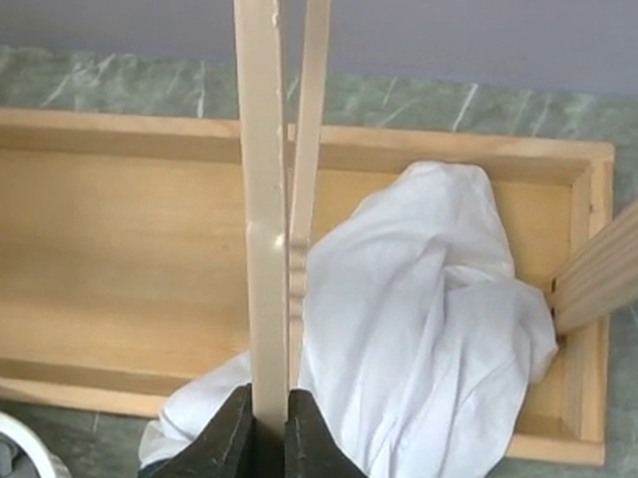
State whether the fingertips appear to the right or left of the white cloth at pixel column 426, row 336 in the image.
left
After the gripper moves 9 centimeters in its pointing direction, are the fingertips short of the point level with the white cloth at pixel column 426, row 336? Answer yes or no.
yes
